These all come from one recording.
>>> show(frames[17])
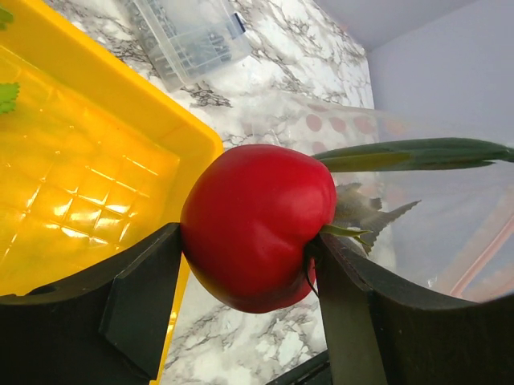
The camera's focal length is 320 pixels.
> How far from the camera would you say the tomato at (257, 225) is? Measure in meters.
0.118 m.
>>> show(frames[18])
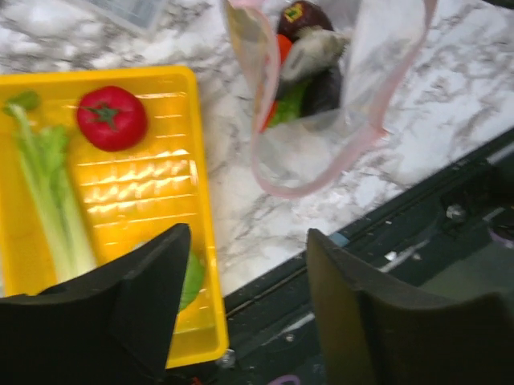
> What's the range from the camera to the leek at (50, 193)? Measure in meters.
0.392 m.
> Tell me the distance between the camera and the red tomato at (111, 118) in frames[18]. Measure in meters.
0.362 m.
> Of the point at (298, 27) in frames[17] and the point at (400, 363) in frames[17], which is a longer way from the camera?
The point at (298, 27) in frames[17].
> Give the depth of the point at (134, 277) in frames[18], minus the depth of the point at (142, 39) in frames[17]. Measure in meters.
-0.254 m.
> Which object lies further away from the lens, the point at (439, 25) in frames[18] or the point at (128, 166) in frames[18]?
The point at (439, 25) in frames[18].
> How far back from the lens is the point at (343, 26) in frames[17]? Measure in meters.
0.801 m.
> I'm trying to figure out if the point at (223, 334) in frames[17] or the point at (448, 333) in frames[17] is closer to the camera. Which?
The point at (448, 333) in frames[17].
